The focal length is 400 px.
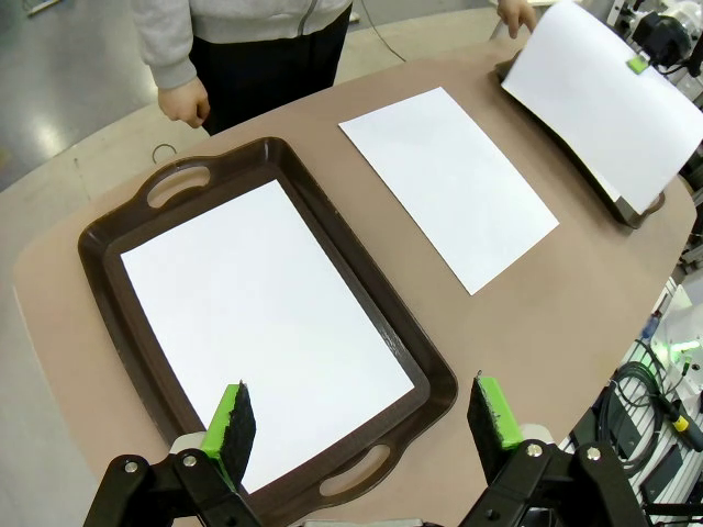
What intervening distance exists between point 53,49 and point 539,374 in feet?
7.77

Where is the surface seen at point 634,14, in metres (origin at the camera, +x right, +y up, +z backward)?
(0.482, 0.429, -0.442)

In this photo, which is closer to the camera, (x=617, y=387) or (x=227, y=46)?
(x=227, y=46)

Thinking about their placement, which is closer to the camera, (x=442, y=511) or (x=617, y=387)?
(x=442, y=511)

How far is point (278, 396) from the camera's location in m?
0.39

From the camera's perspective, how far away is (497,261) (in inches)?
19.85

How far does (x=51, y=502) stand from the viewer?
0.88 meters

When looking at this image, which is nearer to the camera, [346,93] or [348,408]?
[348,408]

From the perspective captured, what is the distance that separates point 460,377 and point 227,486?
397 mm

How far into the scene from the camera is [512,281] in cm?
49.8

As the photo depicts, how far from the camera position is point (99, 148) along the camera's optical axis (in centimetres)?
132.9

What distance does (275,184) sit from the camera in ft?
1.57

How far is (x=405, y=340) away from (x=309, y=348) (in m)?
0.11

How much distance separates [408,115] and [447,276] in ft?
0.85

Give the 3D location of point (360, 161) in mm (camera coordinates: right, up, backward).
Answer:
(15, 143, -519)

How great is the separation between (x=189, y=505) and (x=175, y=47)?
56.4 cm

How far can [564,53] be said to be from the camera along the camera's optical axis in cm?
46.7

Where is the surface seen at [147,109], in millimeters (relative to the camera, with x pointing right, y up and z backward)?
(-848, 670, -1430)

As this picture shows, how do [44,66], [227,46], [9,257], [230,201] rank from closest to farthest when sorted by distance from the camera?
[230,201] < [227,46] < [9,257] < [44,66]

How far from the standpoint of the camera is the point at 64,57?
1.42 metres

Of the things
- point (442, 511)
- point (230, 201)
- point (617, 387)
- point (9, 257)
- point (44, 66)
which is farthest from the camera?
point (44, 66)

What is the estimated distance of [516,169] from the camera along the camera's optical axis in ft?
1.88

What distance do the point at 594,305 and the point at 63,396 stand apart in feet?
2.33
